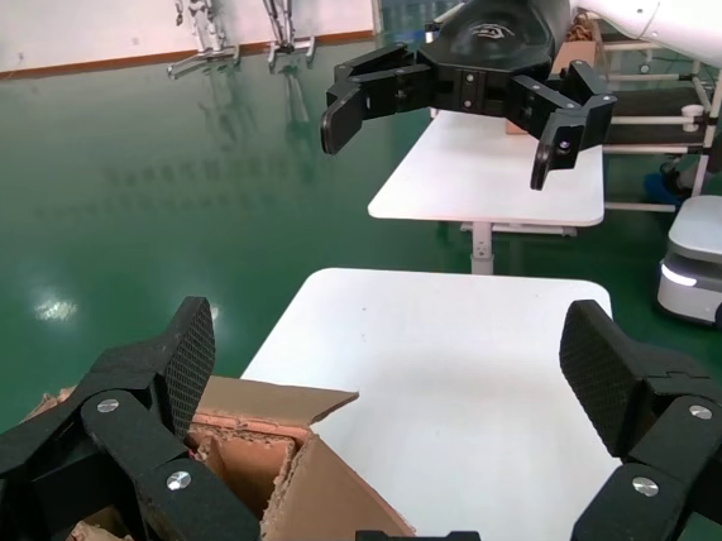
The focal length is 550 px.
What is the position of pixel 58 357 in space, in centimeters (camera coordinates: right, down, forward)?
(-120.3, 34.5, 216.4)

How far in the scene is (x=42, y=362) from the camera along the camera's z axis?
213.5cm

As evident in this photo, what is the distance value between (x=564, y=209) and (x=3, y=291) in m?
2.450

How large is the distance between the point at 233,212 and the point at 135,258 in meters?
0.646

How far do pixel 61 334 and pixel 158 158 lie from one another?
187.1cm

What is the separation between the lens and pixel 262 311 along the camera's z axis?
2.453 metres

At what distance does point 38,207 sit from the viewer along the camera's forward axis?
10.486 ft

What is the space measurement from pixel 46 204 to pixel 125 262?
91.2 centimetres

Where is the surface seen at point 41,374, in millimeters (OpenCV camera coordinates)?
(-1223, 399, 2074)

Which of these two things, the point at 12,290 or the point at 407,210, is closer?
the point at 407,210

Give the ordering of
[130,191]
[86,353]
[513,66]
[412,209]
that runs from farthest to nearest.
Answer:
1. [130,191]
2. [86,353]
3. [412,209]
4. [513,66]

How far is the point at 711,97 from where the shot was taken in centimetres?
246.8

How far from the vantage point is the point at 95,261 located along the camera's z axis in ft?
9.027

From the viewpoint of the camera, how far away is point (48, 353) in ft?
7.156

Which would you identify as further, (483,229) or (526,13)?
(483,229)

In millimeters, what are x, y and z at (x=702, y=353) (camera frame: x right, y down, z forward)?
(1171, 285, 1870)

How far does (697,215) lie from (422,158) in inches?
40.80

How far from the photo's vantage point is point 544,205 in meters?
1.481

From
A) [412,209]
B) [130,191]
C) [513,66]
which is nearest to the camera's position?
[513,66]

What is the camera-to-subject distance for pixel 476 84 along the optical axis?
1.122ft

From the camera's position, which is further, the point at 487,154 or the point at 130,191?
the point at 130,191

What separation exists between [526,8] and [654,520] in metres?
0.366

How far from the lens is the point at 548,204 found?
1.478 metres
